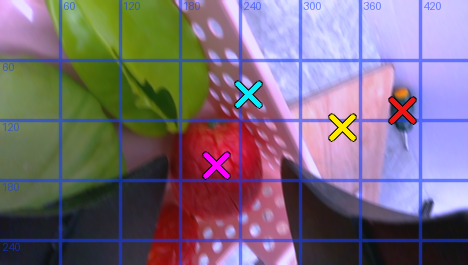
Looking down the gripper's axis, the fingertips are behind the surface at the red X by 16.0 centimeters.
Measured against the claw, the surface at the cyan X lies right.
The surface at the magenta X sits 13.0 centimeters from the camera.
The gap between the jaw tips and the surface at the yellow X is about 18.7 centimeters.
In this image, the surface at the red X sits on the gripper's right.
